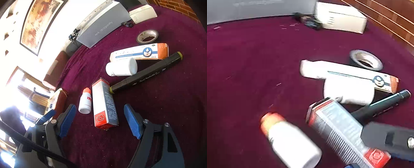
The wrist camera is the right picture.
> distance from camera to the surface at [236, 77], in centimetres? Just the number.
24.3
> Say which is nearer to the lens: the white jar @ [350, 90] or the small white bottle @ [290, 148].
small white bottle
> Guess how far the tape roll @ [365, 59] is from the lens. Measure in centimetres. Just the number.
33.4
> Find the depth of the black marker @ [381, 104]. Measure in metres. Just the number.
0.240
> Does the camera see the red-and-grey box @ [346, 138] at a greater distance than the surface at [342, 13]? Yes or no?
no
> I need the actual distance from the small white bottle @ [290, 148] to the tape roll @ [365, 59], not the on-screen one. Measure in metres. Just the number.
0.235
